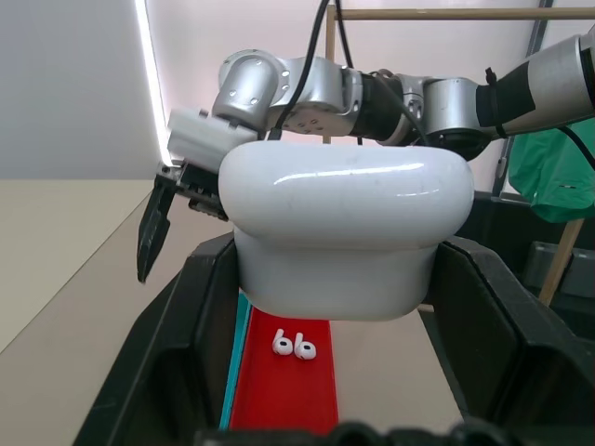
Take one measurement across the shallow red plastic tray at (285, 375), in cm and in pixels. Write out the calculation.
Physical span ≈ 7.4 cm
Endpoints: (240, 368), (333, 384)
Span in pixels = √((333 − 240)² + (384 − 368)²) = 94 px
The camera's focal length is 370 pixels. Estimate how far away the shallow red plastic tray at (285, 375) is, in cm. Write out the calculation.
Depth = focal length × physical span / span in pixels = 370 × 7.4 / 94 = 29.1 cm
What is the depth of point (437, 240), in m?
0.08
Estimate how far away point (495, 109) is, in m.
0.32
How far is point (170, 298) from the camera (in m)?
0.07
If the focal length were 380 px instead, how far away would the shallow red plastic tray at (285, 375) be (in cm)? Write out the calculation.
Depth = focal length × physical span / span in pixels = 380 × 7.4 / 94 = 29.9 cm
